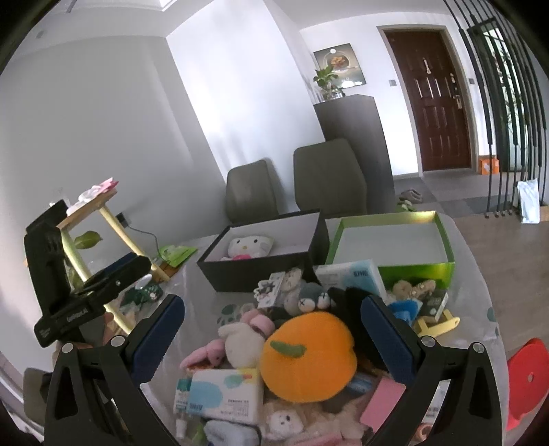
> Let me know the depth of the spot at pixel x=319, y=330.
about 264 millimetres
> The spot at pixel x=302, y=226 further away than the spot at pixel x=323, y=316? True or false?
true
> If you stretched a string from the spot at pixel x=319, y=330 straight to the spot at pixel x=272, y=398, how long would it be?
about 133 millimetres
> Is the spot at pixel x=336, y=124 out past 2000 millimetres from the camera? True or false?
false
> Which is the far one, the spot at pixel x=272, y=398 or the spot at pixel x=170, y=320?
the spot at pixel x=272, y=398
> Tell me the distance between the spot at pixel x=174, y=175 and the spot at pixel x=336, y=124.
about 1079 millimetres
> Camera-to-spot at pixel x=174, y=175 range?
about 1250 millimetres
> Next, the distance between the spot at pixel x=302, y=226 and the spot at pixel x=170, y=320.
about 527 millimetres
